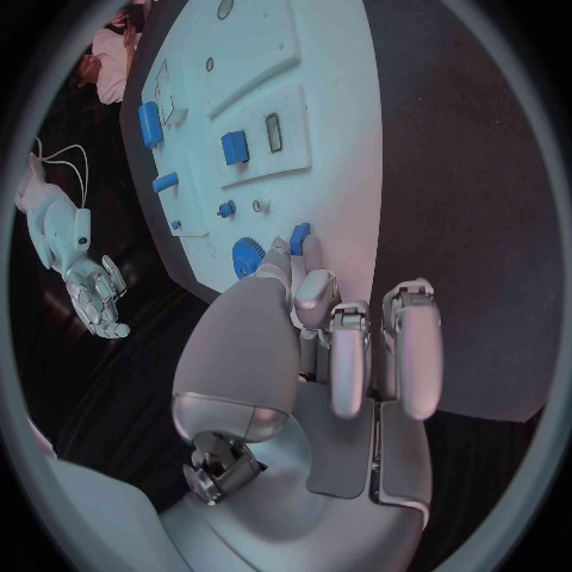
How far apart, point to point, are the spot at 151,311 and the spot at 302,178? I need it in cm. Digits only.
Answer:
122
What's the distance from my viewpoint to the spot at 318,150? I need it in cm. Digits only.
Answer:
10
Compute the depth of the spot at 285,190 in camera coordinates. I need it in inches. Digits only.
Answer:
5
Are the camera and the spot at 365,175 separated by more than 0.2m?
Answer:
no
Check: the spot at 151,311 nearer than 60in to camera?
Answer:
yes
